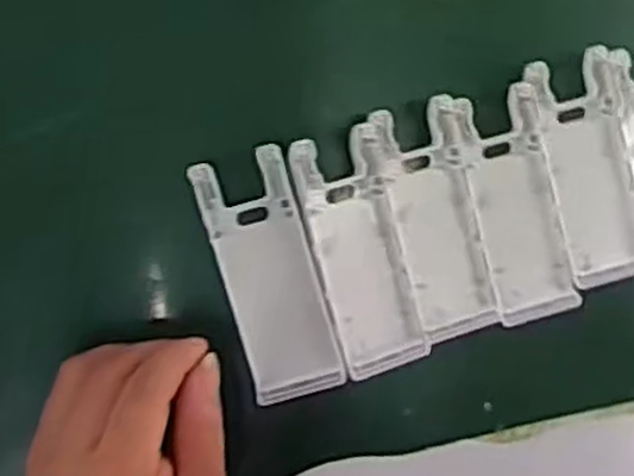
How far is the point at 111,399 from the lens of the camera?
1.149 ft

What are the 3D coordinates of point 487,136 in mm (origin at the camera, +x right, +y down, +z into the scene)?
(78, -46, 407)

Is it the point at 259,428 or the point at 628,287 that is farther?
the point at 628,287

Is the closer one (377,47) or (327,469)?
(327,469)

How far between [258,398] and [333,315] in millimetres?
48

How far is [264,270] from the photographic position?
0.394 meters

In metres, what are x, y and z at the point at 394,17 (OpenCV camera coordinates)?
(0.035, -0.099, 0.402)

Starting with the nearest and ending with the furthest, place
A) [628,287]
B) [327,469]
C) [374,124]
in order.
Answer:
[327,469], [374,124], [628,287]

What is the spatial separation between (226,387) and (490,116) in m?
0.169

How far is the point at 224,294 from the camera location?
38.6 cm

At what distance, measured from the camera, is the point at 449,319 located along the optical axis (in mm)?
412

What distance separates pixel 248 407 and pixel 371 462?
0.089 meters

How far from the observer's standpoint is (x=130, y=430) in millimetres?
346

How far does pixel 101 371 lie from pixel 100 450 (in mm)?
31

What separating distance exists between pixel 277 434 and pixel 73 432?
91mm

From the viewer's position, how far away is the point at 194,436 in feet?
1.201

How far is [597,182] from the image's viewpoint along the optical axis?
0.419 meters

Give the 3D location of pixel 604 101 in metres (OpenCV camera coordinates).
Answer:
(0.133, -0.063, 0.411)

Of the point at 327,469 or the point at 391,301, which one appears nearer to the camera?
the point at 327,469

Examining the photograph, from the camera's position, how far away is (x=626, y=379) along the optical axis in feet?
1.429

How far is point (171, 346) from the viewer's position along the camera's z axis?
1.208ft

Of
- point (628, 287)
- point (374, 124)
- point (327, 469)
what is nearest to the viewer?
point (327, 469)

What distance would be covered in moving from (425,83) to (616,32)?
9.4 cm
